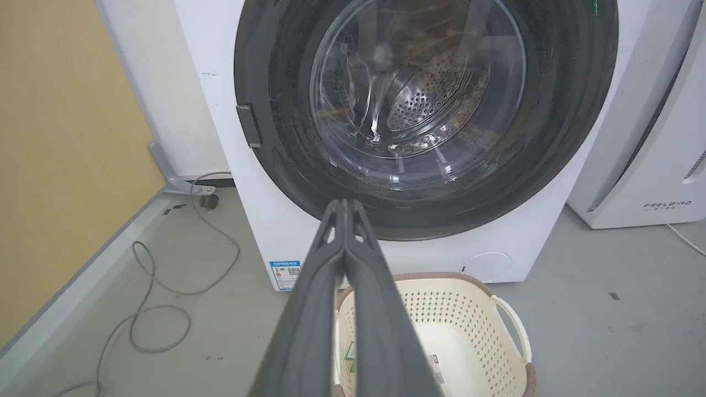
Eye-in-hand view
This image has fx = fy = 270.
For the surface at (438, 301) versus the surface at (178, 268), closer to the camera is the surface at (438, 301).
Measured from the camera, the surface at (472, 308) is 52.0 centimetres away.
The direct distance between the surface at (634, 354) and the surface at (178, 268) works out to 113.0 centimetres.
Of the surface at (399, 26) and the surface at (204, 241), the lower depth value goes to the surface at (399, 26).
The distance from the surface at (204, 241) to the surface at (472, 308) is 80.1 centimetres.
Judging by eye, the surface at (634, 354) is 50.0 centimetres from the camera.
